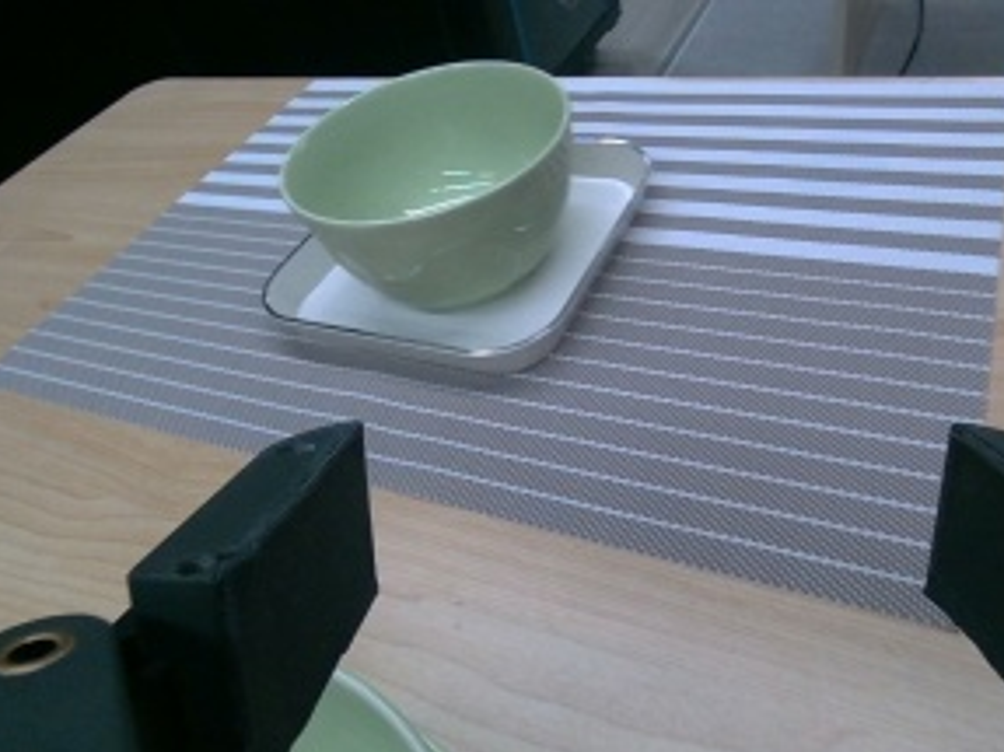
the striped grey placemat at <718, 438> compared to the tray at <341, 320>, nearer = the striped grey placemat
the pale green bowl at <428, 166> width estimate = 4.6 inches
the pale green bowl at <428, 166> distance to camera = 14.2 inches
